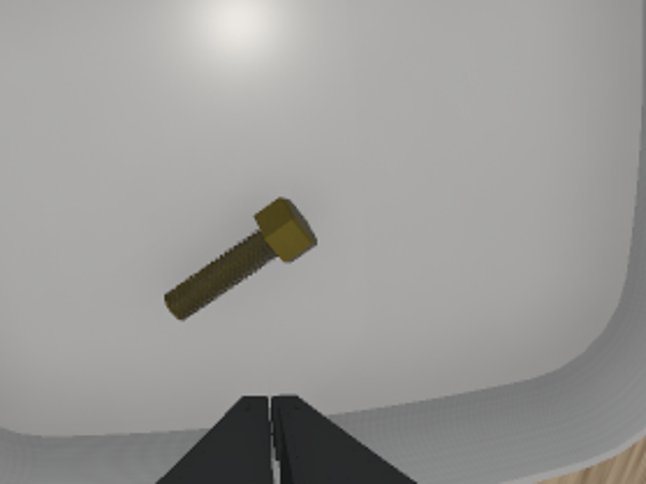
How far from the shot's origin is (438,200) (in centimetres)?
18.3

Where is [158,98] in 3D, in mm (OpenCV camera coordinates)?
(-44, -39, 160)

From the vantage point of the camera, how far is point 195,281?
0.172 m

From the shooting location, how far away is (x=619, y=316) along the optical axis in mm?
208

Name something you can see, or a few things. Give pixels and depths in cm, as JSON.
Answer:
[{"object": "bolt", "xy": [246, 258], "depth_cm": 16.9}, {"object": "tray", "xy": [221, 77], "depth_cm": 16.0}]

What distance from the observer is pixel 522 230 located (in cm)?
19.2

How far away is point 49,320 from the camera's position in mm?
182

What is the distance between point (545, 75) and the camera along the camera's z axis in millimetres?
172

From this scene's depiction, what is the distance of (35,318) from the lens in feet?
0.594

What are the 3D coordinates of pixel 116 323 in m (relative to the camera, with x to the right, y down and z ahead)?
(-0.064, 0.026, 0.185)

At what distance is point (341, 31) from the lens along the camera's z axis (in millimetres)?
159
